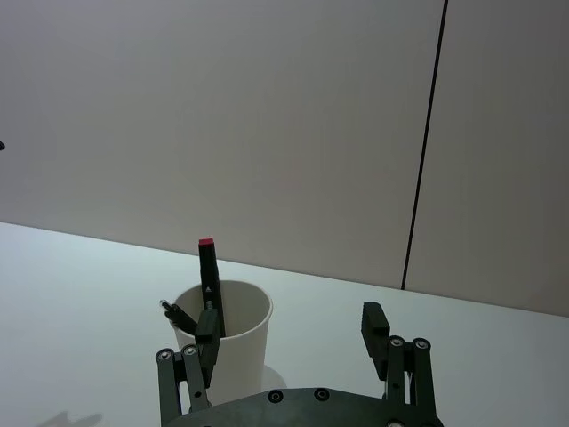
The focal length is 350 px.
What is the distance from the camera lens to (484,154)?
0.429m

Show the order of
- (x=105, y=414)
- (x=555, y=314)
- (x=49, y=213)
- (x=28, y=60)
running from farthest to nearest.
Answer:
(x=49, y=213) > (x=28, y=60) > (x=555, y=314) > (x=105, y=414)

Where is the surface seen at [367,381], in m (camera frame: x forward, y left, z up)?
(0.363, -0.089, -0.175)

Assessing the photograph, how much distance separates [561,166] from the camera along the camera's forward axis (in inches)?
16.07

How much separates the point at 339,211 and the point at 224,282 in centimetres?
23.6

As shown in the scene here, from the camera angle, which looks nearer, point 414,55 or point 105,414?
point 105,414

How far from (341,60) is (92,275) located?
0.485 meters

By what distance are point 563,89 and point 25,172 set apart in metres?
0.855

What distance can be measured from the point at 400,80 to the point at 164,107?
1.124 ft

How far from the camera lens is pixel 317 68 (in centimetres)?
45.0

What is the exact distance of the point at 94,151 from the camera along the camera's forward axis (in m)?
0.605

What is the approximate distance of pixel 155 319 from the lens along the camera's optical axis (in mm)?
451

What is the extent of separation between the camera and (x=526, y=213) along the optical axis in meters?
0.439

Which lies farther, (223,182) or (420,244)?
(223,182)

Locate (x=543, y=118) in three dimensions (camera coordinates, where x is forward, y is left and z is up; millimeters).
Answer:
(396, -298, 108)

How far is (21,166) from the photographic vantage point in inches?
26.23

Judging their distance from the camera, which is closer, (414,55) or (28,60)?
(414,55)

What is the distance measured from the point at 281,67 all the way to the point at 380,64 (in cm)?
12.8

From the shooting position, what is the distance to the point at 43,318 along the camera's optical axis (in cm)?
44.9

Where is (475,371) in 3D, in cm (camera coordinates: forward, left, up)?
(37.6, -20.9, -17.1)

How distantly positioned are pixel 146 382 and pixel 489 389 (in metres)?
0.353

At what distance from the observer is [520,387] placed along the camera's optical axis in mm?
356

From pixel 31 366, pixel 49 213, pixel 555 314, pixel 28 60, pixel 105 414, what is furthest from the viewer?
pixel 49 213
